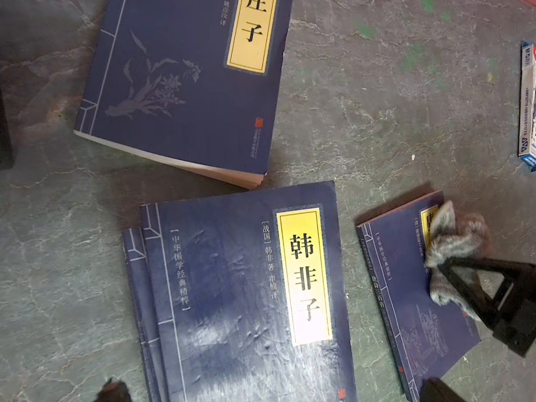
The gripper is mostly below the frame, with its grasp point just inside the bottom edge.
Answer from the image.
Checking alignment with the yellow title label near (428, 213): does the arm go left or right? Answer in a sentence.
For alignment with the yellow title label near (428, 213), the direction of travel is right.

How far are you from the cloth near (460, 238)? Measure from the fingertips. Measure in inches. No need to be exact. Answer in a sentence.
The distance separating the cloth from the fingertips is 12 inches.

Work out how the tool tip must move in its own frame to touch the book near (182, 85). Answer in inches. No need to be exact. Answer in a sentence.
Go 3 inches to the left, 3 inches up and 7 inches forward.

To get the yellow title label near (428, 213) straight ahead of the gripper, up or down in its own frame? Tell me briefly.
It's down.

